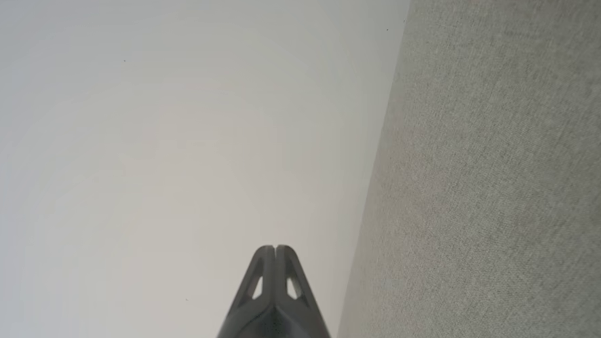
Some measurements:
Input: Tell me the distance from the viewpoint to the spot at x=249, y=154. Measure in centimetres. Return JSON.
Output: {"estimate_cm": 62.7}
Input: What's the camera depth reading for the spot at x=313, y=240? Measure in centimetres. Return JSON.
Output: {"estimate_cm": 70.1}
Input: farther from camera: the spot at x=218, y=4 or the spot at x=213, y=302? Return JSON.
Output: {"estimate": "spot at x=213, y=302"}
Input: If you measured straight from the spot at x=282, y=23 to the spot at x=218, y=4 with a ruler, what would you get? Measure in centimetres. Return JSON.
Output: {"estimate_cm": 10.5}
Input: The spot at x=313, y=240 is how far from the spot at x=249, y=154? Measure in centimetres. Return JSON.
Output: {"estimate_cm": 22.7}
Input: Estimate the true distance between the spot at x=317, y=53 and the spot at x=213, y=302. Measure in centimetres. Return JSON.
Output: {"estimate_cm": 52.4}
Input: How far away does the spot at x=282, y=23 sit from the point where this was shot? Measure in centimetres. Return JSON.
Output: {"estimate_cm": 58.3}
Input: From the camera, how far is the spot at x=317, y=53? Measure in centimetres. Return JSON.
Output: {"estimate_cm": 60.3}
